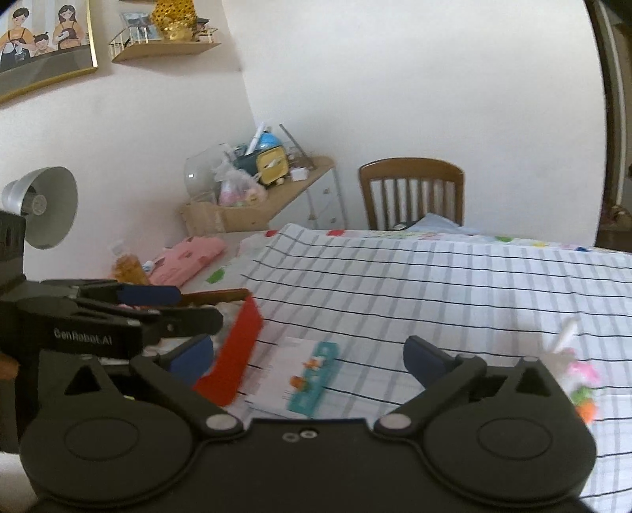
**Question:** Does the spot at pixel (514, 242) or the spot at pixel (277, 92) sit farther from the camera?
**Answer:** The farther one is the spot at pixel (277, 92).

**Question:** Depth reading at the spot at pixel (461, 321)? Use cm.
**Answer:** 38 centimeters from the camera.

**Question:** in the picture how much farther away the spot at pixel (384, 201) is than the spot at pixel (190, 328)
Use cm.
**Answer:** By about 107 centimeters.

